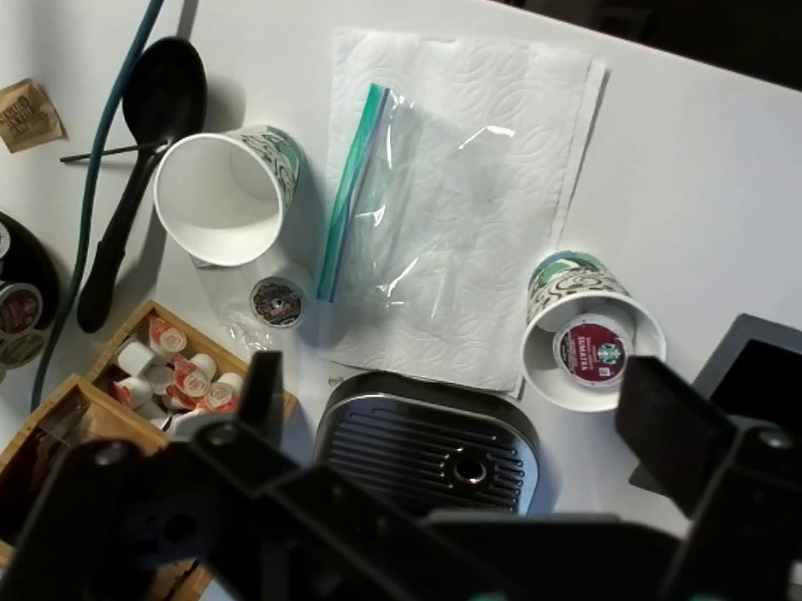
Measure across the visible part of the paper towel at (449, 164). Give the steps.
Real size ≈ 28.2 cm
Endpoints: (417, 375), (469, 38)
Size in pixels = √((469 - 417)² + (375 - 38)²) = 341 px
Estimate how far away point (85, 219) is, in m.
0.558
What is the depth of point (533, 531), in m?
0.093
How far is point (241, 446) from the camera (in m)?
0.112
